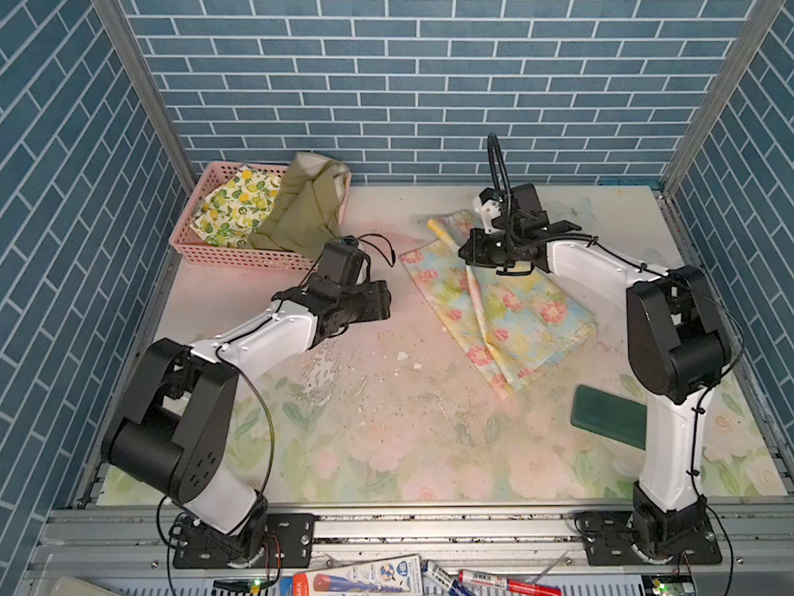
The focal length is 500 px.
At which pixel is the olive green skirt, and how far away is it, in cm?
(305, 215), 107.5 cm
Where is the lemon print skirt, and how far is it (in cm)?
(223, 207), 114.7 cm
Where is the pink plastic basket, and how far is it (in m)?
(267, 215), 1.147 m
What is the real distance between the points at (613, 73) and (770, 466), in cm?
77.2
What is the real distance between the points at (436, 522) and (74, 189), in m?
0.802
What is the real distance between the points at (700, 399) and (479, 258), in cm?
40.9
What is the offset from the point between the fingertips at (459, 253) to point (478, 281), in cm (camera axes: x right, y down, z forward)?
3.9, 5.8, 0.6
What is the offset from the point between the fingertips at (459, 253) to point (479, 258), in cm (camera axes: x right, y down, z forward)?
2.7, 0.5, -10.2
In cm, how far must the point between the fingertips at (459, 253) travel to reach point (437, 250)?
11.4
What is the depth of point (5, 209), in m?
0.693
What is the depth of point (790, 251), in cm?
87.7
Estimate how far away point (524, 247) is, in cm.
75.5
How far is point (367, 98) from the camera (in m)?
1.085
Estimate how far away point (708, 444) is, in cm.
85.5
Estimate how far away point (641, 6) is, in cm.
93.2
